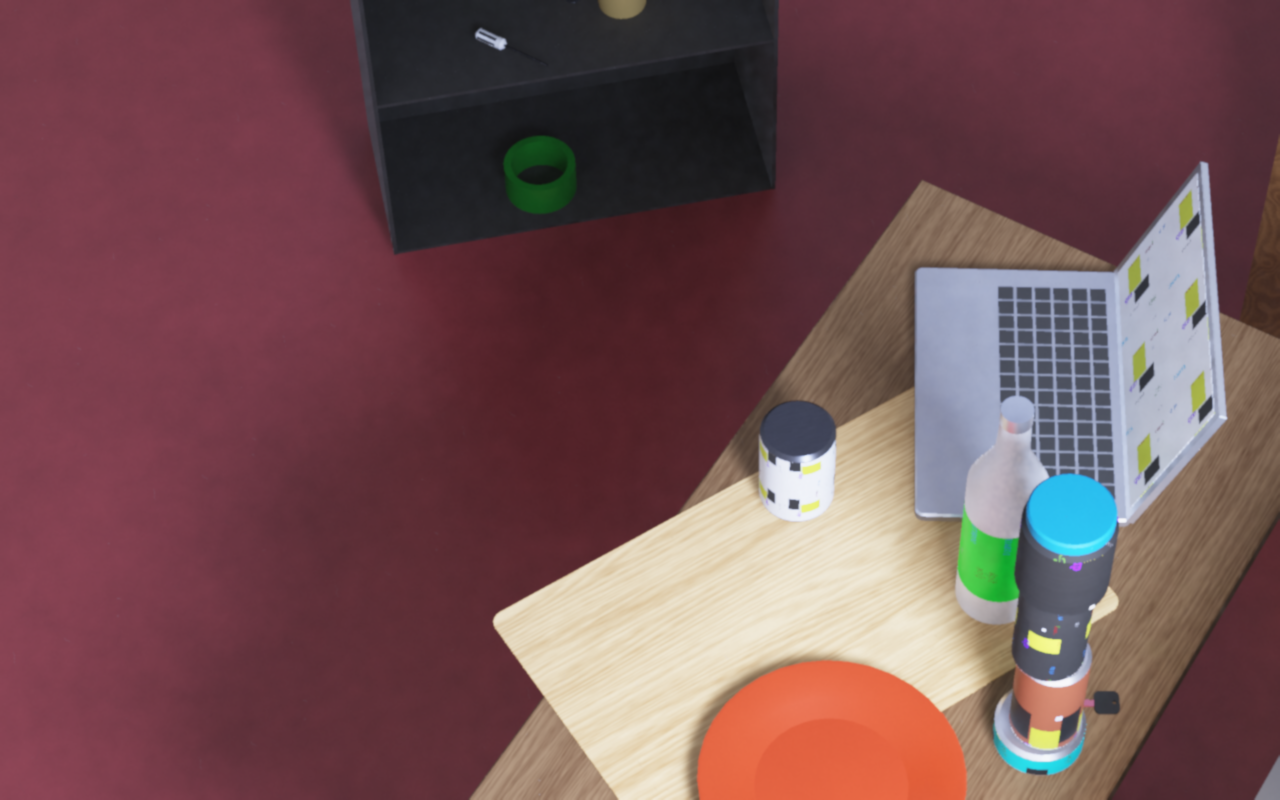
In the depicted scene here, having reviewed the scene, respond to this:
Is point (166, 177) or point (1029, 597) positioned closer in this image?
point (1029, 597)

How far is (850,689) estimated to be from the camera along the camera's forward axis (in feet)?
9.600

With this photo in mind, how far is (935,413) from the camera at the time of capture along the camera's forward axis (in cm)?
311.5

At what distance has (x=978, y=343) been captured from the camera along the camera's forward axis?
3.166 metres

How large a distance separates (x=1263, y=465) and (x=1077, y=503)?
0.551 m

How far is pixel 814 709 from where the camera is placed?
292.2 cm

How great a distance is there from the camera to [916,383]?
3.138 m

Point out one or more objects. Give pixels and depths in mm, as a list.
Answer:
- jar (1066,545): 2573 mm
- key (1104,702): 2926 mm

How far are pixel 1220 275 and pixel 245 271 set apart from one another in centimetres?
128.5

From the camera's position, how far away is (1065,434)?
309.5cm

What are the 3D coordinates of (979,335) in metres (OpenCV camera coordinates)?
(0.348, -0.066, 3.172)

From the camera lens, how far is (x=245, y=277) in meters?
4.093

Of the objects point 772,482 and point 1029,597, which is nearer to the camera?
point 1029,597

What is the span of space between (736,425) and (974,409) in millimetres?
843

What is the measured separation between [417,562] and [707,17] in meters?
0.788

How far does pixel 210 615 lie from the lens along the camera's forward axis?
3.783 meters

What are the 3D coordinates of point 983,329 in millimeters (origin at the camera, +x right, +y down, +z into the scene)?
(353, -72, 3176)

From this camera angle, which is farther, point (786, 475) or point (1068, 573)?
point (786, 475)
